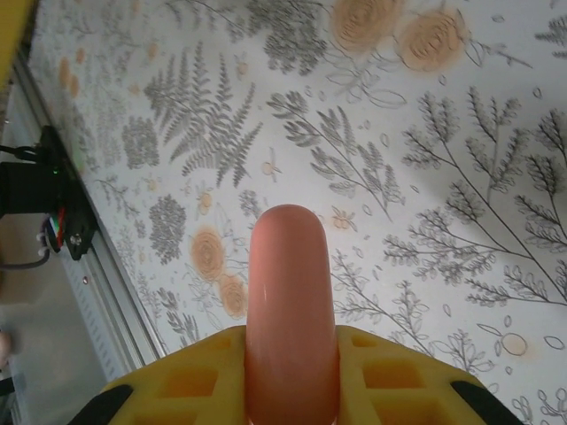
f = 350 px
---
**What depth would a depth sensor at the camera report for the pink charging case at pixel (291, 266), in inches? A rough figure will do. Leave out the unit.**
3

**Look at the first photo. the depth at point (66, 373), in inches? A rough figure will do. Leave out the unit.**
19

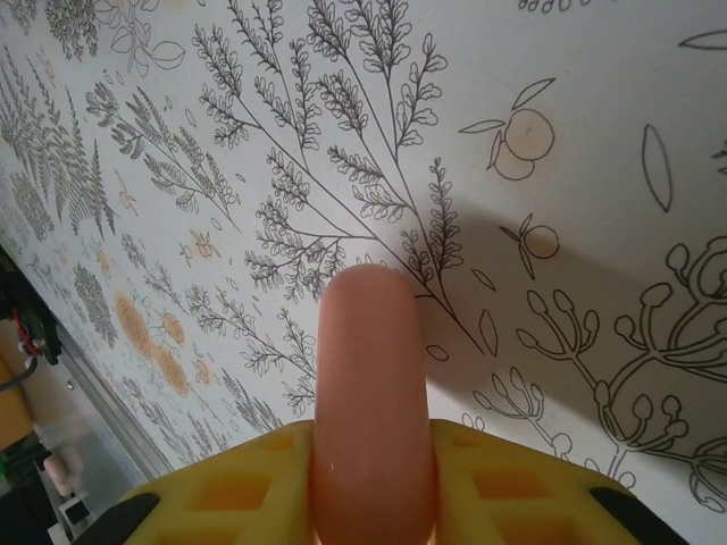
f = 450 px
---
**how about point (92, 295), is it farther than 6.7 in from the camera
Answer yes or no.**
yes

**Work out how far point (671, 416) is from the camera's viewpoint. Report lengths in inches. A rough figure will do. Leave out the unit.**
3

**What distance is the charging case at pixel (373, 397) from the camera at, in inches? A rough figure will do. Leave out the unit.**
3

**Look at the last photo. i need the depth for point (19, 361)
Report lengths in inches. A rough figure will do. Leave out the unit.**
25

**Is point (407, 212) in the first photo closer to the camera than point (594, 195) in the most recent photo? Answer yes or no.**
no

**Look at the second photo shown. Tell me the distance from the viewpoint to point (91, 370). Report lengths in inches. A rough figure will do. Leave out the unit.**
15

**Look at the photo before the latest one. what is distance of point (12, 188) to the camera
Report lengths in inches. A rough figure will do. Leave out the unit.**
15

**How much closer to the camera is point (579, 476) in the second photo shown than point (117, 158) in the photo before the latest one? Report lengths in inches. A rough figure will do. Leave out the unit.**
12

